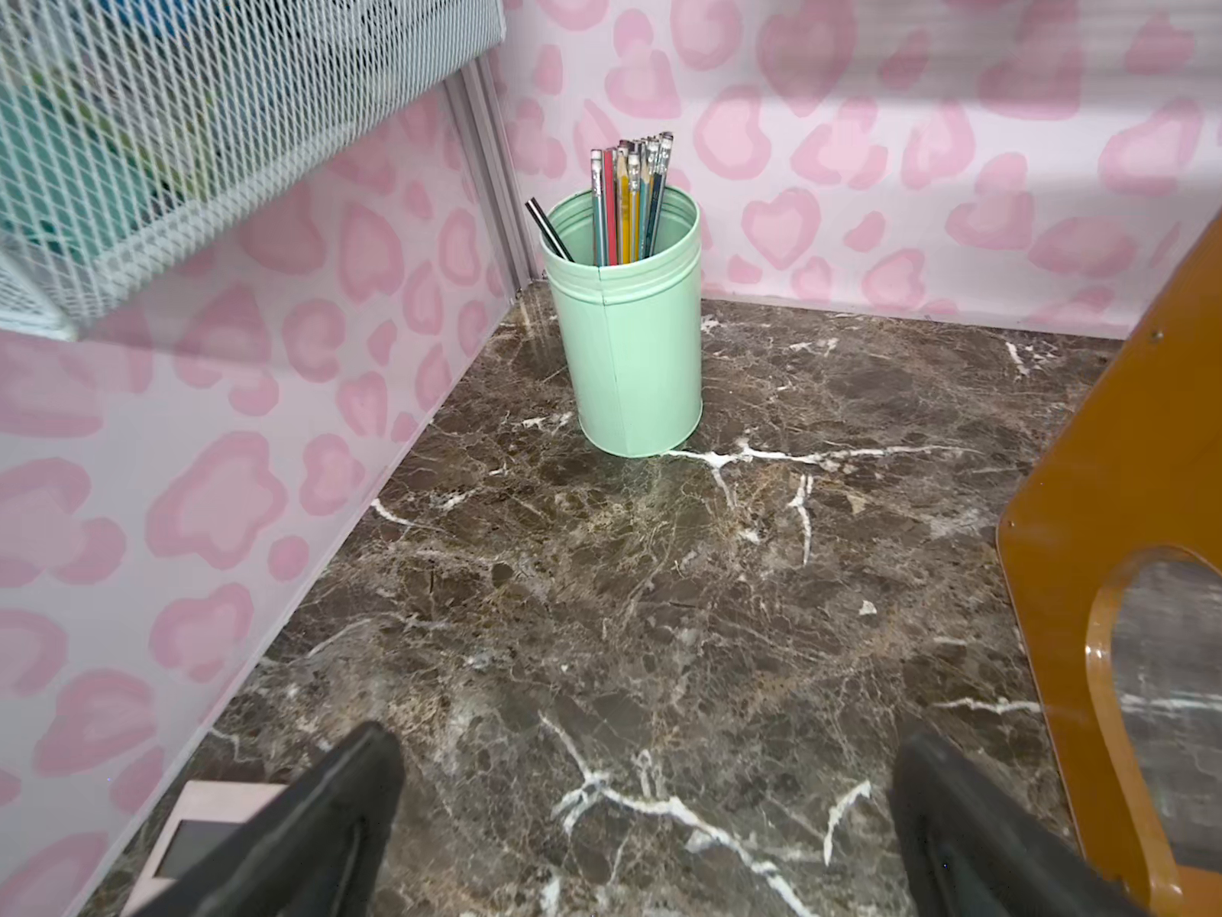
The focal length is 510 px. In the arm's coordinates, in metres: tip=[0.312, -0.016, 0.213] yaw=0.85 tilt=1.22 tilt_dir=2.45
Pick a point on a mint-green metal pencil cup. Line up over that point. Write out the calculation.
Mint-green metal pencil cup: pixel (632, 334)
Where the gripper would land: (677, 880)
Gap right in the image ≈ -0.011 m
Gap up in the image ≈ 0.242 m
Image right, in the arm's axes = (cos(yaw), sin(yaw)) = (cos(0.85), sin(0.85)) = (0.660, 0.751)
Image up, in the arm's axes = (-sin(yaw), cos(yaw)) = (-0.751, 0.660)
Move = gap right × image right + gap up × image up = -0.011 × (0.660, 0.751) + 0.242 × (-0.751, 0.660) = (-0.189, 0.151) m
Goal = tip + move = (0.312, -0.016) + (-0.189, 0.151) = (0.123, 0.135) m
Length of the move = √((-0.189)² + 0.151²) = 0.242 m
Lined up to begin with (within 0.02 m)? 0.242 ≥ 0.02, so no
